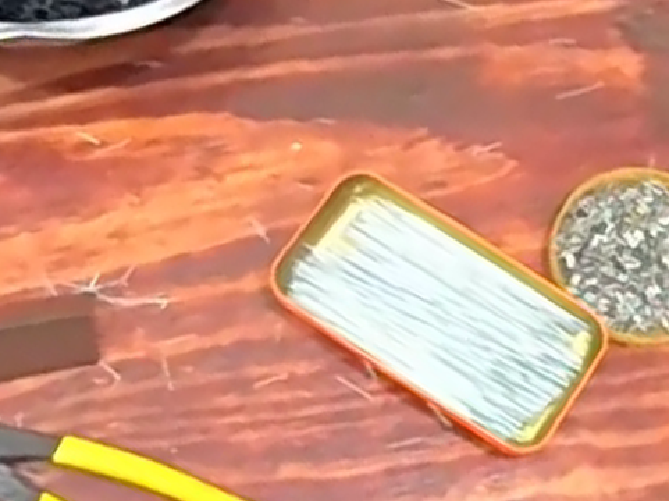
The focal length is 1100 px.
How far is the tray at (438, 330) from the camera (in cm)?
49.8
